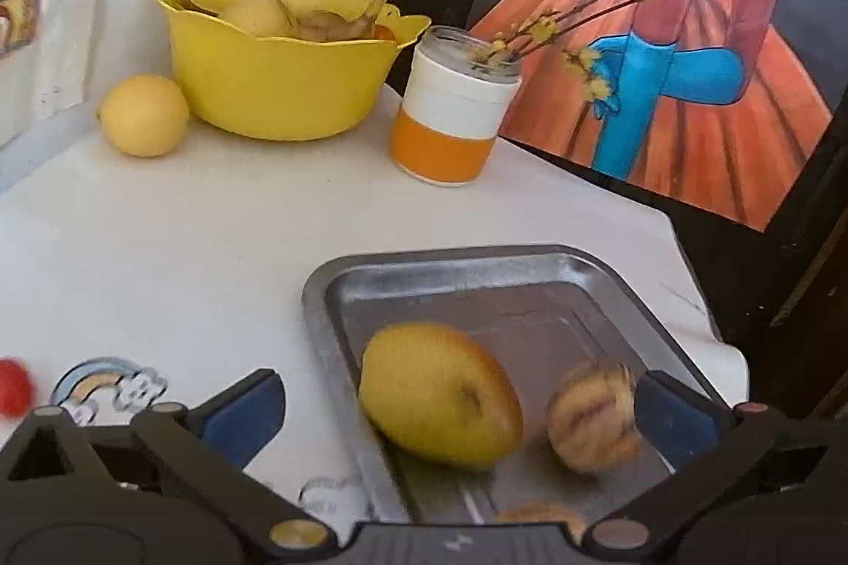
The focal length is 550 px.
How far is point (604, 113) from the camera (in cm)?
74.7
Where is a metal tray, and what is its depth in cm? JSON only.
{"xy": [455, 272], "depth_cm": 31.5}
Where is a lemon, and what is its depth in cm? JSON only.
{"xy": [144, 115], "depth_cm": 29.8}
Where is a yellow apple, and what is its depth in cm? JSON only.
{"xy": [441, 395], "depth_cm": 19.6}
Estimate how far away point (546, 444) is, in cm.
24.1
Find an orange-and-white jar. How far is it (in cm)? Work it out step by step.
Position in the image: (451, 105)
Opposite edges: (405, 89), (497, 130)
Size in the image = √((497 - 405)² + (130 - 89)²) = 101 px
Physical size ≈ 7.4 cm
Depth = focal length × physical size / size in the image = 550 × 7.4 / 101 = 40.3 cm
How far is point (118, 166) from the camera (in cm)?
30.3
